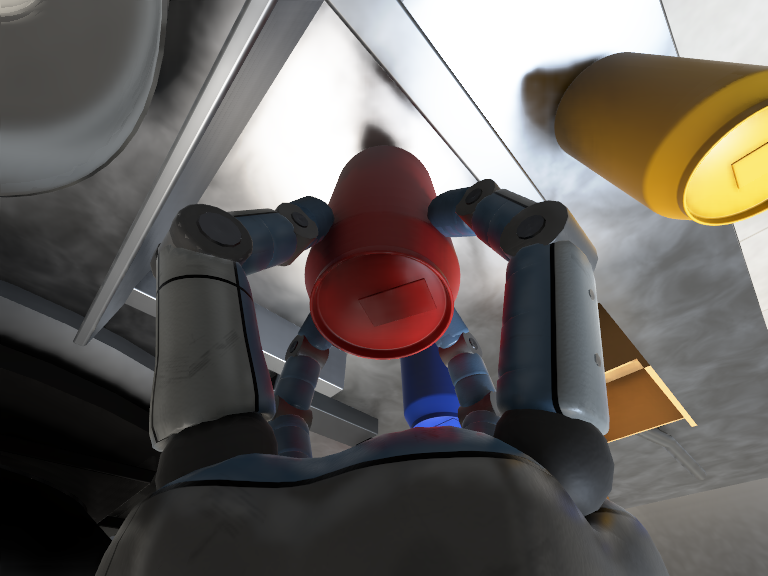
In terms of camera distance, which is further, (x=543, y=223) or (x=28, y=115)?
(x=28, y=115)

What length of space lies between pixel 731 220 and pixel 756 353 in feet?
1.394

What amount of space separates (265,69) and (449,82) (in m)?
0.093

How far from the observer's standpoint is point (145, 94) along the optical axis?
0.142 m

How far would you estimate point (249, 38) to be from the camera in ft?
0.364

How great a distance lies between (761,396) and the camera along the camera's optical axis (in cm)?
45.8

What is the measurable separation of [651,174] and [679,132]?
0.017 meters

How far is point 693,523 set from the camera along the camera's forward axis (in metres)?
2.310

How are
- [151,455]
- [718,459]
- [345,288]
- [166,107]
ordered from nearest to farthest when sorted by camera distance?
1. [345,288]
2. [166,107]
3. [151,455]
4. [718,459]

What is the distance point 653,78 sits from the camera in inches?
5.60

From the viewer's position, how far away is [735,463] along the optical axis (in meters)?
0.624

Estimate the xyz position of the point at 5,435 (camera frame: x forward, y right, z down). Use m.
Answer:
(0.340, -0.415, 0.162)

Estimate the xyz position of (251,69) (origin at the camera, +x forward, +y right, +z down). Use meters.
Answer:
(0.132, -0.057, -0.093)

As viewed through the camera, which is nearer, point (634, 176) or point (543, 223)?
point (543, 223)

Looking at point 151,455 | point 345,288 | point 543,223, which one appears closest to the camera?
point 543,223

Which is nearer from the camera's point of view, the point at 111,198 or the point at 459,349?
the point at 459,349

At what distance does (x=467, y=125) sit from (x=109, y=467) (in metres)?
0.539

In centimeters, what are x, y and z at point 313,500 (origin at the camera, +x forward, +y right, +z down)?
(3.2, -0.7, 2.2)

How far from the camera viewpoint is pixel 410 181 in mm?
133

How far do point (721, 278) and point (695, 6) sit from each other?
40.76 inches

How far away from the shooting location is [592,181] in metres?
0.244

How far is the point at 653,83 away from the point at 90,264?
0.427 meters

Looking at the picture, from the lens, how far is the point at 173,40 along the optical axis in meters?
0.185
